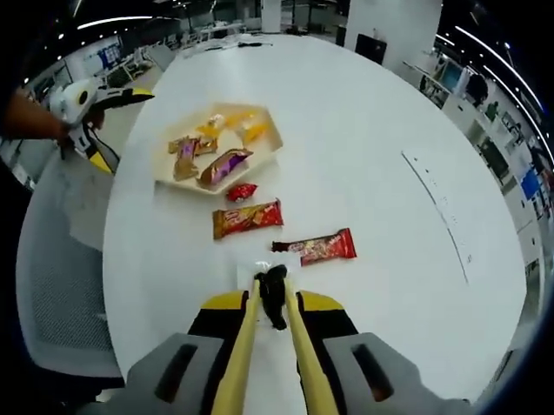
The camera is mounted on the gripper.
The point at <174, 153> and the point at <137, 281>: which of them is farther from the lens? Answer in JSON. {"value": "point at <174, 153>"}
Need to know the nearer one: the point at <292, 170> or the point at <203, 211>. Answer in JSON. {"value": "point at <203, 211>"}
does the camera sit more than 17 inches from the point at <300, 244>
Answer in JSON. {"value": false}
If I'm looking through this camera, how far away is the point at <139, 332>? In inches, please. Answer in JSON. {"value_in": 5.6}
